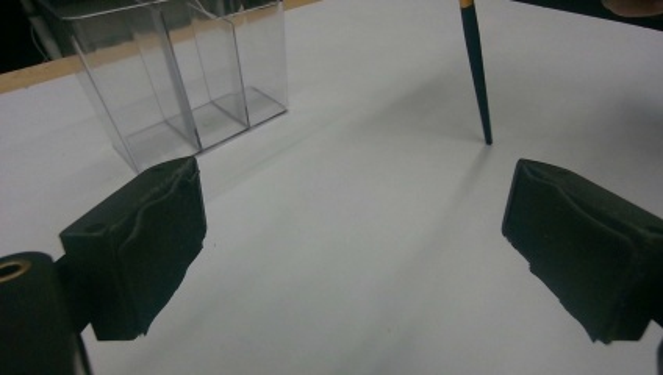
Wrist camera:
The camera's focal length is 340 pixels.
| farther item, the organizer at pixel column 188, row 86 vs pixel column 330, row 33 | pixel column 330, row 33 |
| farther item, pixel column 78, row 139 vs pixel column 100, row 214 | pixel column 78, row 139 |
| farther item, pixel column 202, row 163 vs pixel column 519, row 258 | pixel column 202, row 163 |
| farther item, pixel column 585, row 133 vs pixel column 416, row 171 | pixel column 585, row 133 |
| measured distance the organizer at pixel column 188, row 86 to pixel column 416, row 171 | 15.8 centimeters |
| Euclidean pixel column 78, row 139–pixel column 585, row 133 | 39.6 centimeters |
